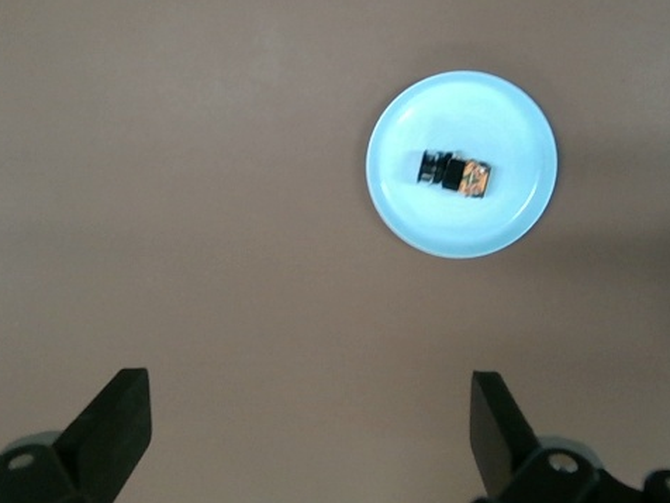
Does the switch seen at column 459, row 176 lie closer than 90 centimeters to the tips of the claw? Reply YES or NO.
YES
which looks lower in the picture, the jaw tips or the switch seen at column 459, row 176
the jaw tips
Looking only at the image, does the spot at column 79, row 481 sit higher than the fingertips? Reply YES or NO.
NO
